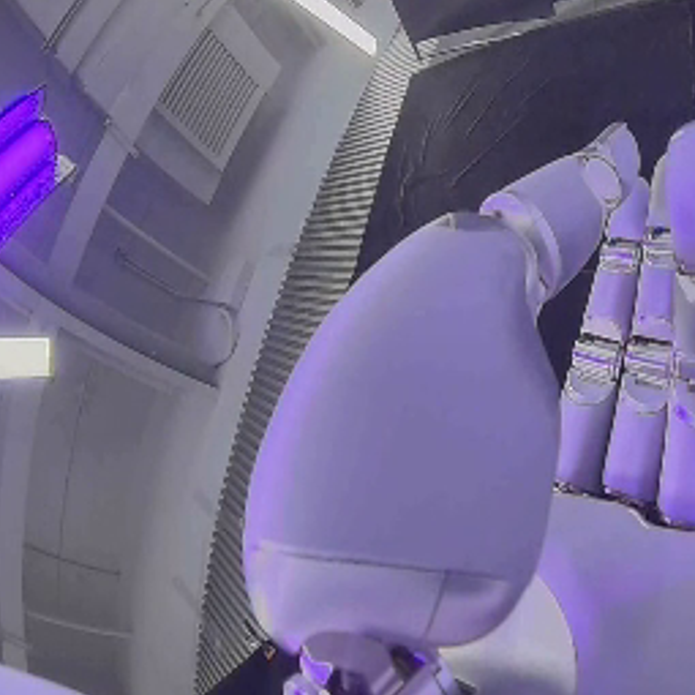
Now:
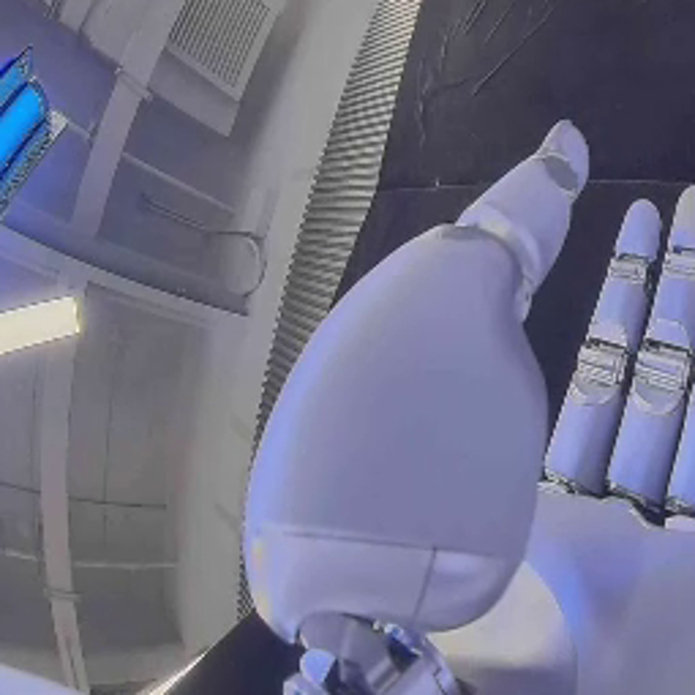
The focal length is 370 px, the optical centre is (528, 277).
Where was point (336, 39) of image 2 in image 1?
[320, 124]
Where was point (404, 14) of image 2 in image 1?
[388, 106]
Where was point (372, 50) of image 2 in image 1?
[355, 137]
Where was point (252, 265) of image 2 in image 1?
[224, 336]
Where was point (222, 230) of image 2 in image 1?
[196, 297]
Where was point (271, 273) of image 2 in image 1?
[243, 346]
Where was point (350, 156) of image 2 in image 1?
[329, 237]
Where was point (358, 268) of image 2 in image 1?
hidden
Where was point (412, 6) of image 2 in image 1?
[395, 99]
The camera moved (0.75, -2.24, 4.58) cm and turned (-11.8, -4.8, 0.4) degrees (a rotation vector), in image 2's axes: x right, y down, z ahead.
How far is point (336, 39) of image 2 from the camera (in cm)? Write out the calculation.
Same point in image 1: (320, 124)
Lens distortion: too large to triangulate
Estimated depth ≈ 158.4 cm
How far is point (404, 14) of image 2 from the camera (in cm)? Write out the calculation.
Same point in image 1: (388, 106)
Lens distortion: too large to triangulate
Estimated depth ≈ 130.0 cm
